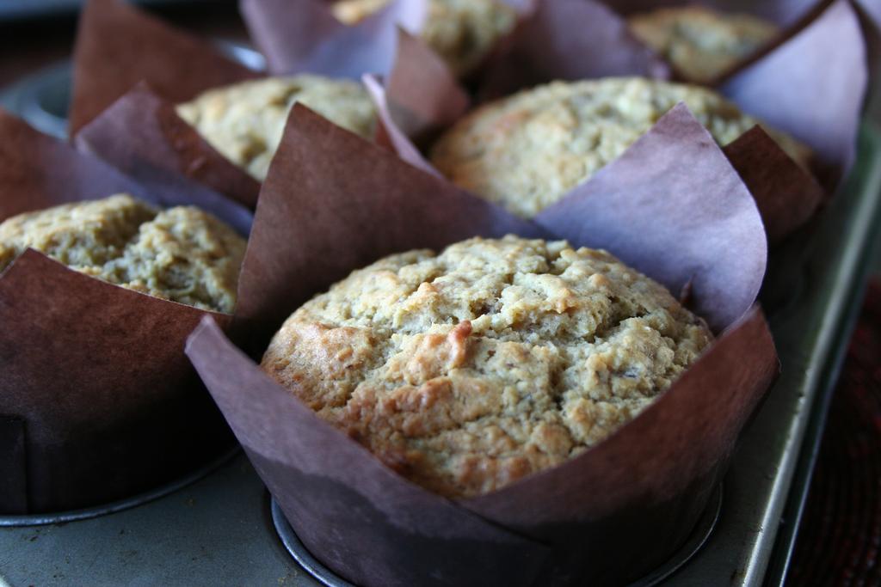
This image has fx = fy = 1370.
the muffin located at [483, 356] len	0.068 m
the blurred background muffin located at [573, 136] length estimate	0.074 m
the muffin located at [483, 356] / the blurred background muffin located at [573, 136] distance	0.076 m
